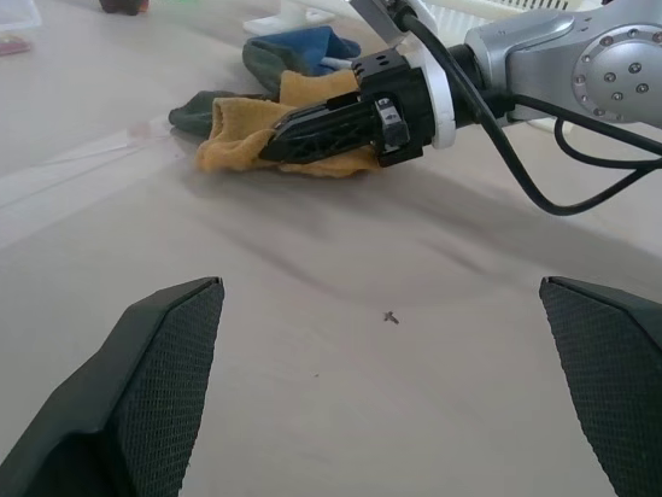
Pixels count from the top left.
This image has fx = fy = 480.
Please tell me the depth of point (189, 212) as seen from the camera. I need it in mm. Roughly 275 mm.
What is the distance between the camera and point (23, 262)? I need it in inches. Point (23, 262) sits about 9.0 in away.
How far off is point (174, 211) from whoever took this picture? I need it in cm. It's 27.4 cm away.
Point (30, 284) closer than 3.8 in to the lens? No
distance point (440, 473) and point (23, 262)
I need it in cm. 21.0 cm or so.
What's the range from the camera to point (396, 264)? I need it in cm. About 26.3 cm.
